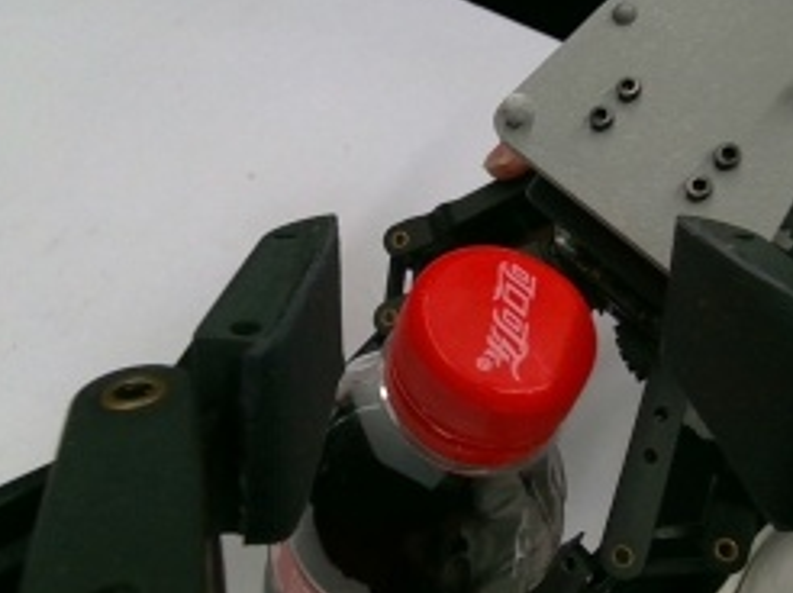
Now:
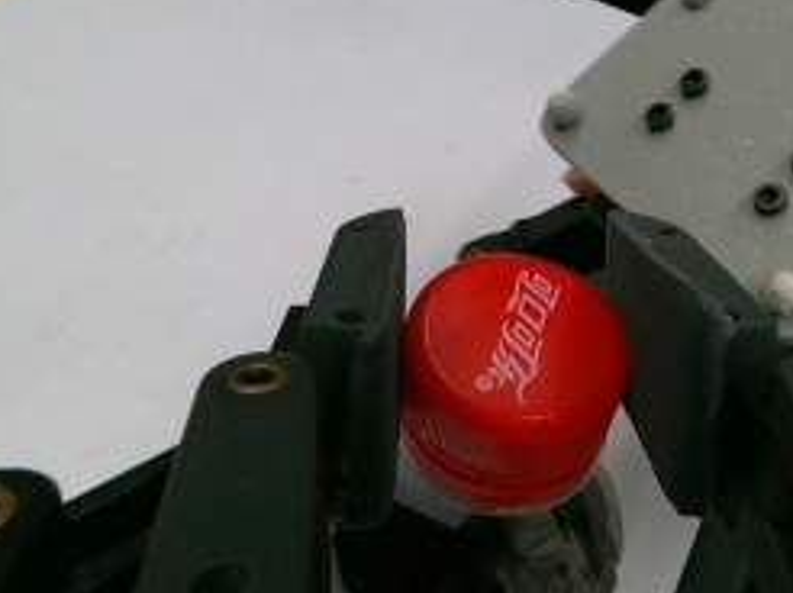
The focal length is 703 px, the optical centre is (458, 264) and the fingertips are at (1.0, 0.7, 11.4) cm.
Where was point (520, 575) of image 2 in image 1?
[483, 534]
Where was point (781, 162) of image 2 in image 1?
[705, 157]
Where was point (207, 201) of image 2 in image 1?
[99, 196]
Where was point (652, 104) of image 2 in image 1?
[594, 107]
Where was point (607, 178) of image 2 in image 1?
[559, 171]
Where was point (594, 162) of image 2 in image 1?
[547, 157]
